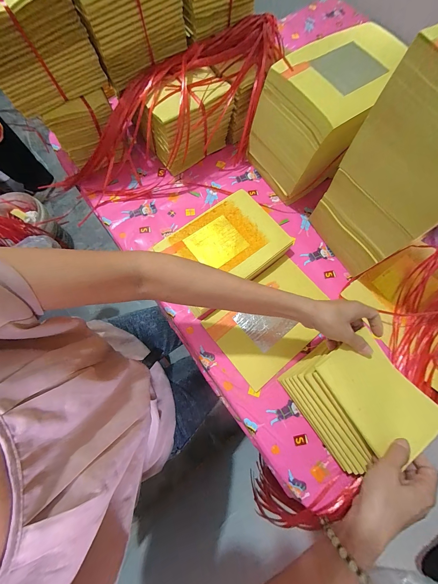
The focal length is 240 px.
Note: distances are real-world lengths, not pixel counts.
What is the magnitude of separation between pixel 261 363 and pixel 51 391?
327mm

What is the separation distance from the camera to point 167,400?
1.703 ft

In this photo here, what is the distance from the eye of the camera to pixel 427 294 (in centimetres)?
47.8

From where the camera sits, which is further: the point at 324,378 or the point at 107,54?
the point at 107,54

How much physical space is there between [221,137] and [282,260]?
0.318 metres

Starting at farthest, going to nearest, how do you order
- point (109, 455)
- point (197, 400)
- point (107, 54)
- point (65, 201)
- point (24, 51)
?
point (65, 201) > point (197, 400) > point (107, 54) > point (24, 51) > point (109, 455)

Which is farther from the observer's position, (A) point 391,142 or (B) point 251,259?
(B) point 251,259

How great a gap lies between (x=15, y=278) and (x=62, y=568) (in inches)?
8.76

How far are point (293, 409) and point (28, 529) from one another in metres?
0.372

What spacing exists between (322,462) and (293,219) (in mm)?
465

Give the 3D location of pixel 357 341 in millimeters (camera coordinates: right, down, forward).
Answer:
(201, 73, 352)

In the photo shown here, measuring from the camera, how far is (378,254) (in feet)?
1.352

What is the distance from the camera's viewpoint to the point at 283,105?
416 mm

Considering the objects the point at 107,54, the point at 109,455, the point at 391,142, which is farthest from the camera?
the point at 107,54

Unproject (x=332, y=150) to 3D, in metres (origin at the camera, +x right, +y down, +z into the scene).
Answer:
(0.199, -0.249, 0.425)

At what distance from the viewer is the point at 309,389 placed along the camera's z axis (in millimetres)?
370

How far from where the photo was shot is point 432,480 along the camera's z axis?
0.291 meters

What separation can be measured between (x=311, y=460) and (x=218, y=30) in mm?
796

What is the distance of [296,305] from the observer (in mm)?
318

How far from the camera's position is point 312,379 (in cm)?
35.7

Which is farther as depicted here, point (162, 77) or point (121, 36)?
point (162, 77)

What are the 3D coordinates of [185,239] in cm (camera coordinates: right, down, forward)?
(-6.5, -10.3, 47.5)

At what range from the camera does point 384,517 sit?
258 millimetres
